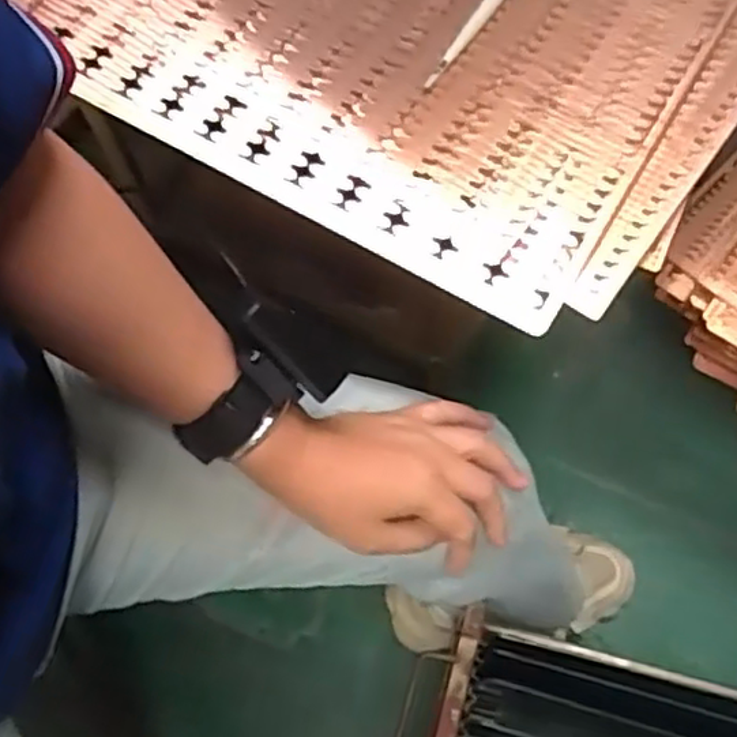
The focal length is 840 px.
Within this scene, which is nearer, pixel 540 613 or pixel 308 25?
pixel 308 25

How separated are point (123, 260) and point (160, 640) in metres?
0.609

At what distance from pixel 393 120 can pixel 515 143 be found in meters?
0.075

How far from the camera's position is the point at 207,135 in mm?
512

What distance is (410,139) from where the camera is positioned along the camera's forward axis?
50.1cm

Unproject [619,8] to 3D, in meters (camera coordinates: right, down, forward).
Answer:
(0.165, -0.235, 0.535)

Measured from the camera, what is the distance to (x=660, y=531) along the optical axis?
94.8cm

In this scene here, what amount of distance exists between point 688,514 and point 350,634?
0.402 m

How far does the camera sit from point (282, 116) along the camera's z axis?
51.2 centimetres

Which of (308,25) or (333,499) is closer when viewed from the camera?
(333,499)

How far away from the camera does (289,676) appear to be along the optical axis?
90.7cm

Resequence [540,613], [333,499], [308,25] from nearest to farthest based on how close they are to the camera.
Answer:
[333,499] → [308,25] → [540,613]

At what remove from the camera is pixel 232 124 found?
0.515 metres

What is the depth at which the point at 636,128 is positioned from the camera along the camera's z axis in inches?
19.62

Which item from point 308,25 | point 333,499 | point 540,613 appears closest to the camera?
point 333,499

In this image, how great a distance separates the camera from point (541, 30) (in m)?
0.533

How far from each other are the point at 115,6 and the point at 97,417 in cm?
27.4

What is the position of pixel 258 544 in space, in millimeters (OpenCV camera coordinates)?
(-64, 104, 508)

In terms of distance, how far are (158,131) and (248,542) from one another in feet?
0.835

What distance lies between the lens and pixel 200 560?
1.698ft

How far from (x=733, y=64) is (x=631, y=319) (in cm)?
49.7

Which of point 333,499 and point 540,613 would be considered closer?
point 333,499

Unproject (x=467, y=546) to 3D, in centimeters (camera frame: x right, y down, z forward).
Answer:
(5.9, 10.2, 48.7)
